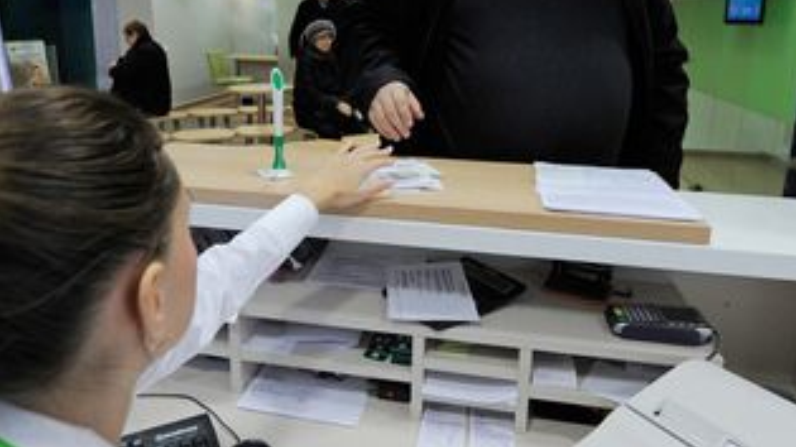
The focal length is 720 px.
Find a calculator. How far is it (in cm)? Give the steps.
Pixel: (658, 324)
Edge pixels: (607, 314), (713, 332)
Size in pixels = sqrt((713 - 607)^2 + (332 - 314)^2) = 108 px
Physical size ≈ 15.7 cm
Distance = focal length * physical size / size in pixels = 720 * 15.7 / 108 = 104.7 cm
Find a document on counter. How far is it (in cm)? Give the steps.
Pixel: (610, 193)
Edge pixels: (534, 180), (696, 208)
Size in pixels = sqrt((696 - 534)^2 + (208 - 180)^2) = 164 px
Physical size ≈ 24.9 cm
Distance = focal length * physical size / size in pixels = 720 * 24.9 / 164 = 109.3 cm
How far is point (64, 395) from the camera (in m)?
0.673
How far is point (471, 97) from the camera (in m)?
1.422
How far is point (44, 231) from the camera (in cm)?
61.4
